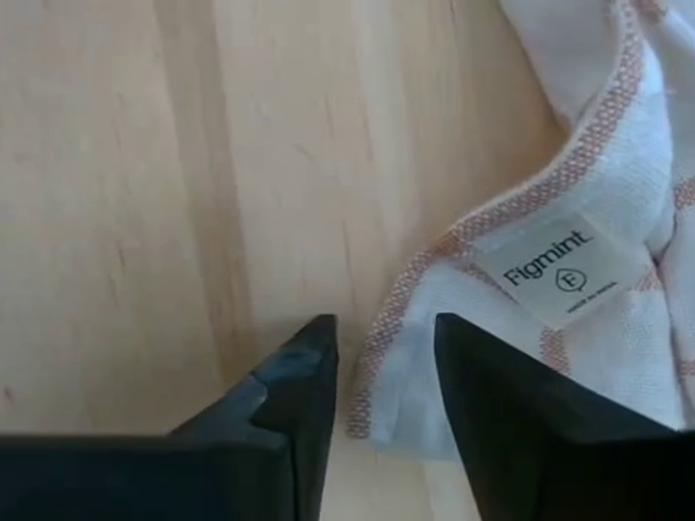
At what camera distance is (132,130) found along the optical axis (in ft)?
0.281

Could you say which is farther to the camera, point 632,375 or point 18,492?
point 632,375

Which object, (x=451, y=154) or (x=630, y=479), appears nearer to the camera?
(x=630, y=479)

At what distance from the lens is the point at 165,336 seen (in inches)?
3.24

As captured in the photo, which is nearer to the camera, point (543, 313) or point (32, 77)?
point (32, 77)

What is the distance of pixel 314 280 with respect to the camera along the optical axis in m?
0.097

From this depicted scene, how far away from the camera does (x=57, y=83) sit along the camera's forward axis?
0.081 m

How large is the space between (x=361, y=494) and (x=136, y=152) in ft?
0.274

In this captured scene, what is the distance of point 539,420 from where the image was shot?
0.065 meters

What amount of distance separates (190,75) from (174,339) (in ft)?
0.162

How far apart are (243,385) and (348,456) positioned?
0.132 feet

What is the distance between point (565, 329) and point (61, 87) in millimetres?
112

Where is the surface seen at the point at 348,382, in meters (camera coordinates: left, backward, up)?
(0.000, -0.100, -0.026)

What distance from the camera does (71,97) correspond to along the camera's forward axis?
0.269 ft

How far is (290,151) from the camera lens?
96 mm

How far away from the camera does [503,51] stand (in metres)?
0.112

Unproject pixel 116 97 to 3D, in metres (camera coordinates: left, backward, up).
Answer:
(0.042, -0.085, 0.030)
